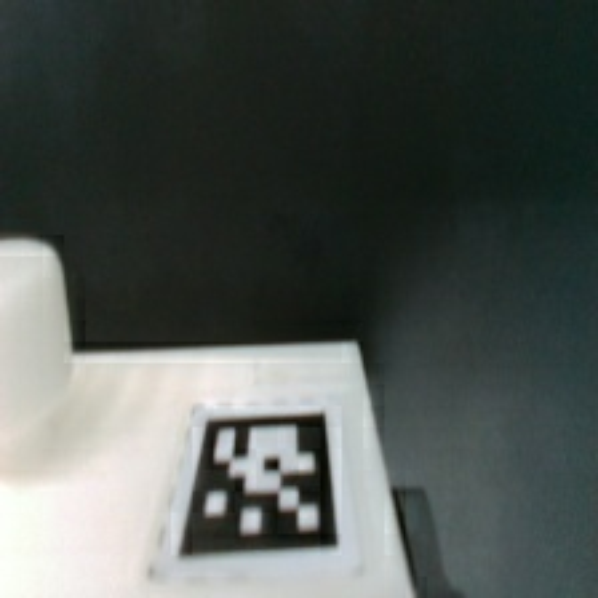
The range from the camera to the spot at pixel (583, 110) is 90 millimeters.
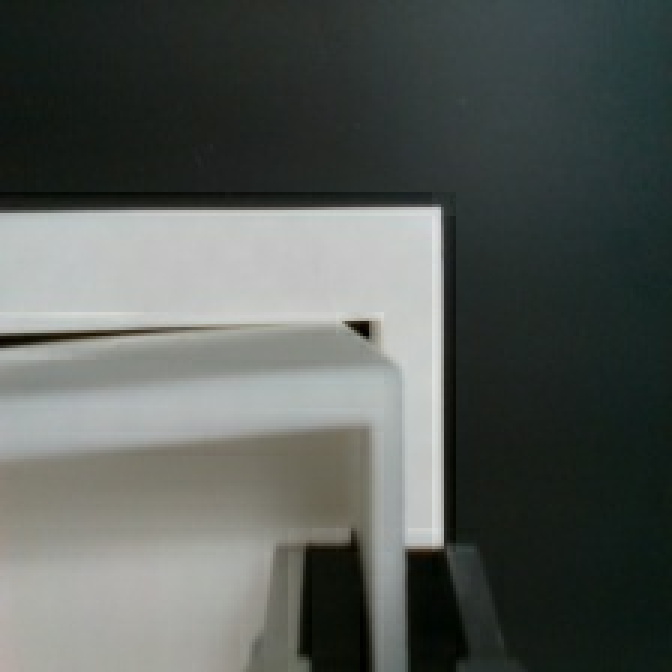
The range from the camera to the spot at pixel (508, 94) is 181 millimeters.
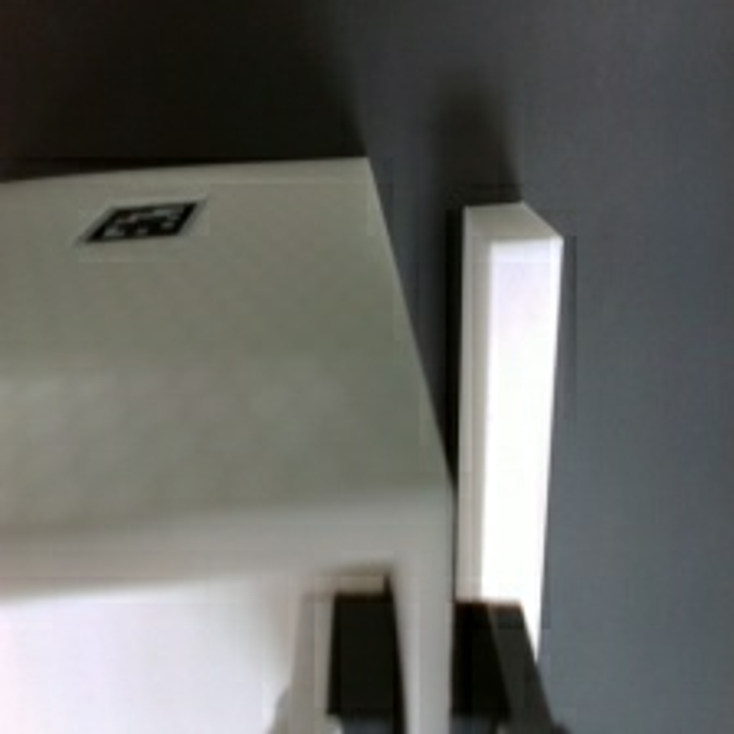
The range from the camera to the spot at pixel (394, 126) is 165 millimeters.
